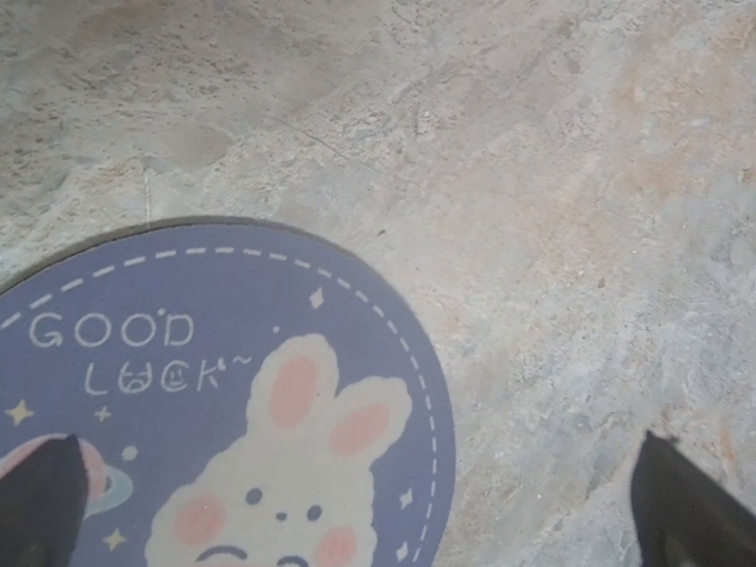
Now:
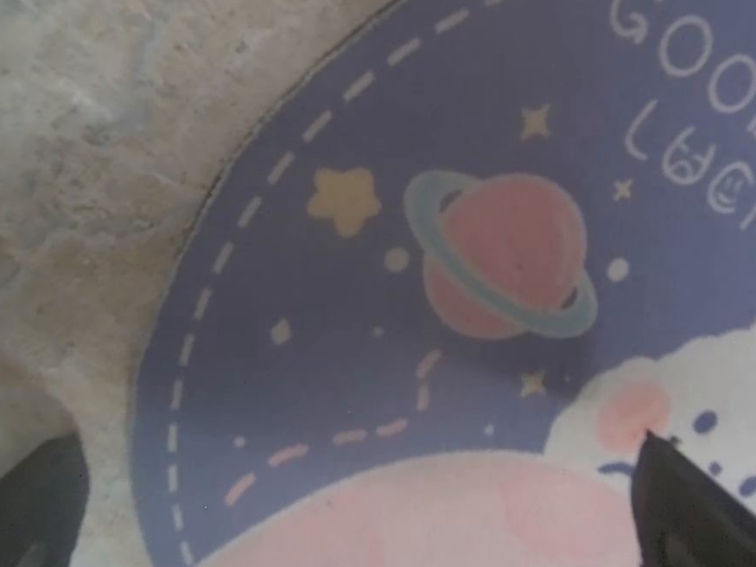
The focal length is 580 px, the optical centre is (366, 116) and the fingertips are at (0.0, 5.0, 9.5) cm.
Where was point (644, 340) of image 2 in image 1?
[177, 477]
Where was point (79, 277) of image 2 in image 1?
out of view
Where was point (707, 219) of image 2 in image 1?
[172, 398]
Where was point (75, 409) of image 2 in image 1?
out of view
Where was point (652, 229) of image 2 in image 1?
[138, 422]
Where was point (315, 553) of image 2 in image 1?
out of view
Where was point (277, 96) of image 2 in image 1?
out of view
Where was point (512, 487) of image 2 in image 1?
out of view
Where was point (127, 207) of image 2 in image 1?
out of view
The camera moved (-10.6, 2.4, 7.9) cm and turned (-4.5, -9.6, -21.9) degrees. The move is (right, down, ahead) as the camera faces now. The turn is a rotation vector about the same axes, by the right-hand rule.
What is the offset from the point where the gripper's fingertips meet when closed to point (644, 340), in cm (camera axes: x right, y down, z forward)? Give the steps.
Match in image 1: (177, 477)
Lens distortion: small
With the camera's turn undone = (177, 477) rotated by (4.5, 9.6, 21.9) degrees = (183, 332)
Disparity in x = 183 - 644 = -461 px
Pixels from centre = 183 - 366 = -183 px
Depth = (focal length × move right - pixels from centre × move ahead) / disparity = (580 × (-10.6) - (-183) × 7.9) / (-461) = (-6148 - (-1445.7)) / (-461) = -4702.3 / (-461) = 10.2 cm
Right of the camera ≈ 4.9 cm
Down from the camera ≈ 3.7 cm
Offset = (right, down, depth) - fingertips = (4.9, 3.7, 10.2) - (0.0, 5.0, 9.5) = (4.9, -1.3, 0.7) cm
Between the fingers? maybe
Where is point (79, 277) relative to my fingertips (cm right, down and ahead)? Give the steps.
Match in image 1: out of view, so can't triangulate
Estimated depth ≈ 8.4 cm
Right of the camera = (x - centre x) × depth / focal length = (79 - 366) × 8.4 / 580 = -4.2 cm
Down from the camera = (y - centre y) × depth / focal length = (277 - 116) × 8.4 / 580 = 2.3 cm
Offset = (right, down, depth) - fingertips = (-4.2, 2.3, 8.4) - (0.0, 5.0, 9.5) = (-4.2, -2.7, -1.1) cm
Between the fingers? no
